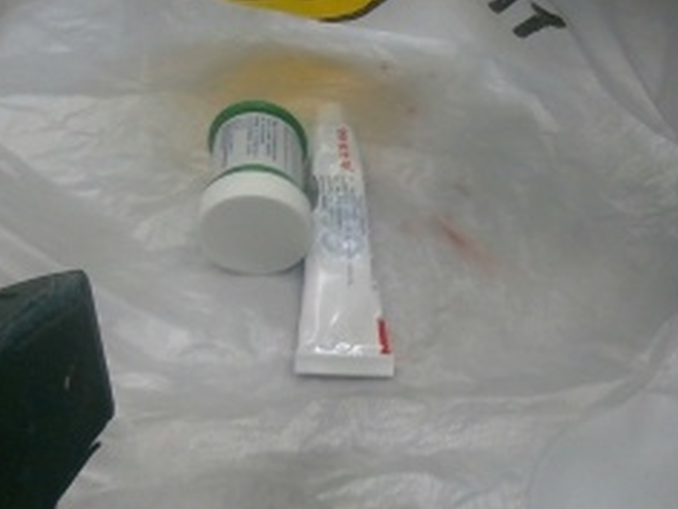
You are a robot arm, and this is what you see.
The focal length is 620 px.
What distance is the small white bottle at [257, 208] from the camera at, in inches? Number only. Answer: 8.5
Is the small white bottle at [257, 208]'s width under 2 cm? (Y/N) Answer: N
